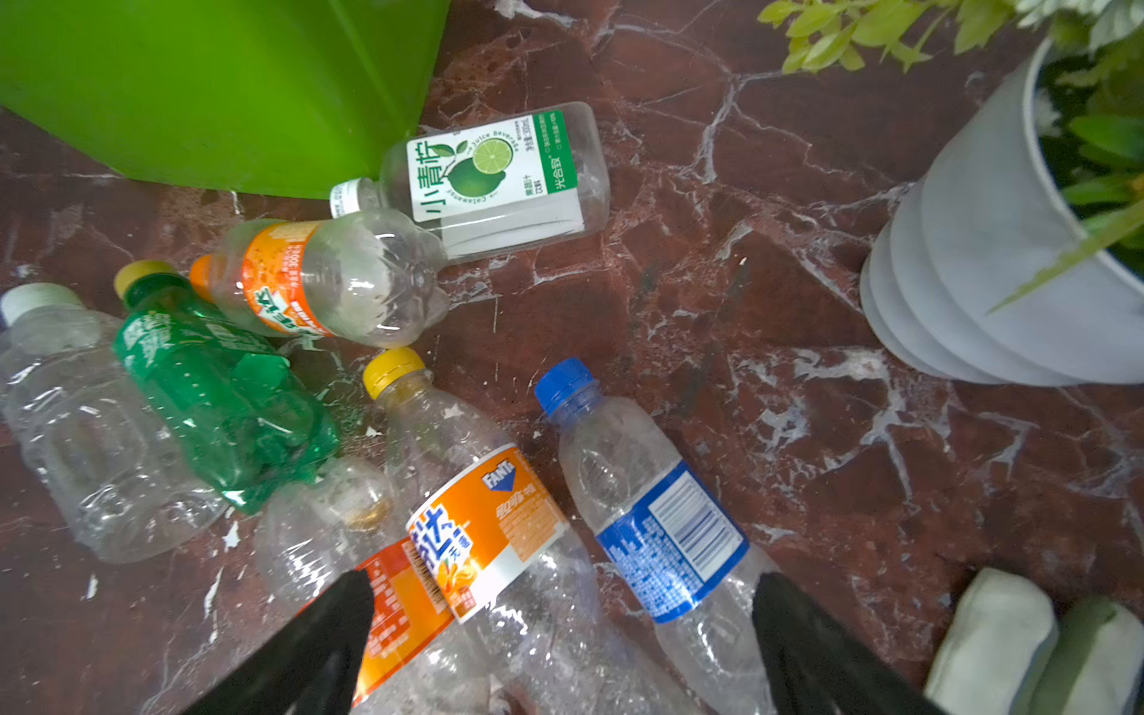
<question>The flower pot at (x=983, y=224) vs the green-and-white label at (x=502, y=162), which is nearer the lens?</question>
<answer>The flower pot.</answer>
<question>What's the physical length of the green-and-white label at (x=502, y=162)? [centimeters] Roughly is fine. Write numbers in words.</question>
<answer>Nine centimetres.</answer>
<question>Where along the depth axis is the lime-green bin at (x=240, y=95), counting from the camera? [centimeters] Roughly is fine. Write numbers in words.</question>
<answer>Twenty centimetres.</answer>
